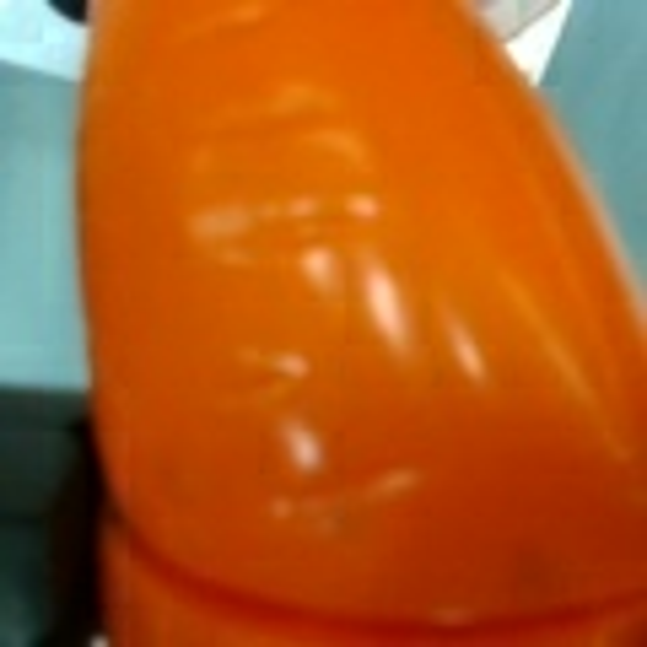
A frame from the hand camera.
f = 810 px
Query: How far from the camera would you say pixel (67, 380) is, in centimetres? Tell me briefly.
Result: Measured from the camera, pixel (67, 380) is 28.7 centimetres away.
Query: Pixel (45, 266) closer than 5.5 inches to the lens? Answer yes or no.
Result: no
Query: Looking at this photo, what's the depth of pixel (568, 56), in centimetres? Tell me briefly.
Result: Looking through the camera, pixel (568, 56) is about 25.5 centimetres away.
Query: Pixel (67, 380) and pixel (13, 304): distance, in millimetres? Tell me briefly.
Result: Measured point to point, pixel (67, 380) and pixel (13, 304) are 32 millimetres apart.
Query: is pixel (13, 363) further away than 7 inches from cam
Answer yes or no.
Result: yes
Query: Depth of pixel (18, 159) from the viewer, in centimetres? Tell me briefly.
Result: The depth of pixel (18, 159) is 25.2 centimetres.
